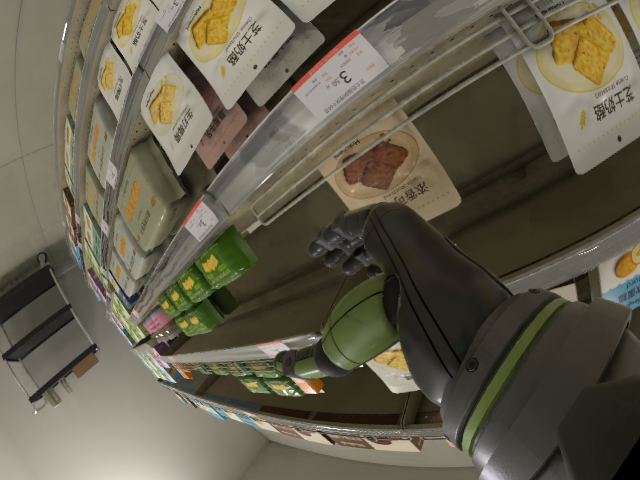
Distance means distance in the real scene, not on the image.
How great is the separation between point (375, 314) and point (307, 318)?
0.405 m

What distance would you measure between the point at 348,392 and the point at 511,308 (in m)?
0.609

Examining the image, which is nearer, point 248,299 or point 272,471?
point 248,299

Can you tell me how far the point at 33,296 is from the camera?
1279mm

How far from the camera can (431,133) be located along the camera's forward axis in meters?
0.487

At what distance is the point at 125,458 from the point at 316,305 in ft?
8.575

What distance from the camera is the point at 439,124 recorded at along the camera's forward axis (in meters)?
0.470

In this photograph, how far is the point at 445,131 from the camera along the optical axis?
471 mm

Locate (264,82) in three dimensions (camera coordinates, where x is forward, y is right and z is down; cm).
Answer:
(29.0, -7.0, -19.7)

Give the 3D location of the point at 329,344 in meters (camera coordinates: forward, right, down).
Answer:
(0.110, 0.004, 0.045)

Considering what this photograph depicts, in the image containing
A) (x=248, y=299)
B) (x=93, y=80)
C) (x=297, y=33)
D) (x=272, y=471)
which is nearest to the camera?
(x=297, y=33)

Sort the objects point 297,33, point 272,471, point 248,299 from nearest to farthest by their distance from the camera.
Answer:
1. point 297,33
2. point 248,299
3. point 272,471

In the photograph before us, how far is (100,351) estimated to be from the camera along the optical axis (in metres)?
1.660

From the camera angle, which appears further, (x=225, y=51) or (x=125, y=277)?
(x=125, y=277)

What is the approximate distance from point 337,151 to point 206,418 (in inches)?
112.77

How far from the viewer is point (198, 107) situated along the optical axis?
27.2 cm

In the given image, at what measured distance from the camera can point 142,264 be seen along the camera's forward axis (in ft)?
1.903

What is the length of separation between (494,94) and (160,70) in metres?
0.569

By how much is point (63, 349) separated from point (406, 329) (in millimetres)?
2758

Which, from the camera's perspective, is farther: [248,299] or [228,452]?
[228,452]

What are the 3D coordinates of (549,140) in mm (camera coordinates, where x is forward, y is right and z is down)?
(185, 231, -100)

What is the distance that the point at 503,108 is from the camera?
39.1 centimetres

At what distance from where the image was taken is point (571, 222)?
0.643 feet
